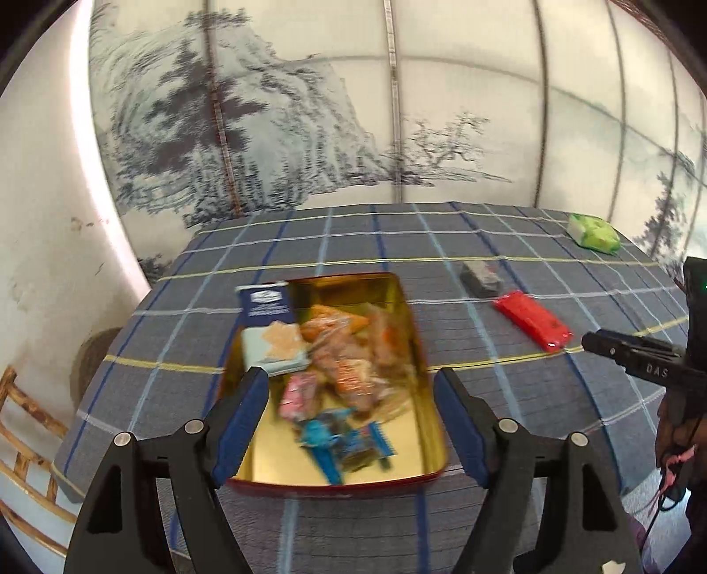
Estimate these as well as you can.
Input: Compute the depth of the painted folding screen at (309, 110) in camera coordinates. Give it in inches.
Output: 23.5
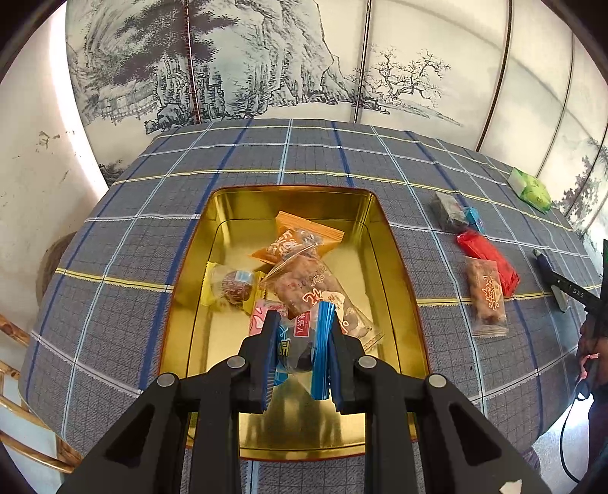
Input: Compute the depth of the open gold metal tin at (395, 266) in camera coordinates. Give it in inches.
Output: 7.5
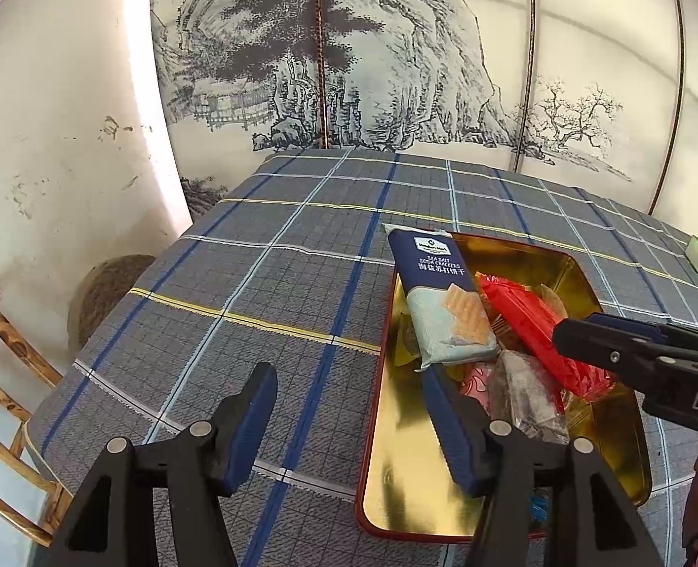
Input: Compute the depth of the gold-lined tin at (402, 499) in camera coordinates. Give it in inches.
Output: 5.6
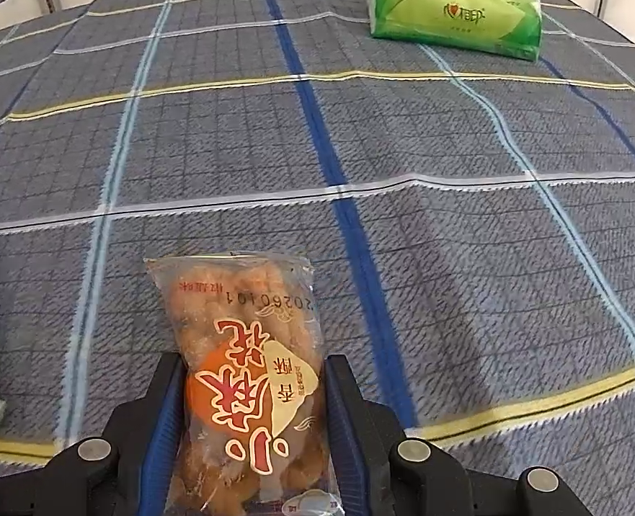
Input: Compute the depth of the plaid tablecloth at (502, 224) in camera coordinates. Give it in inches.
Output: 7.2
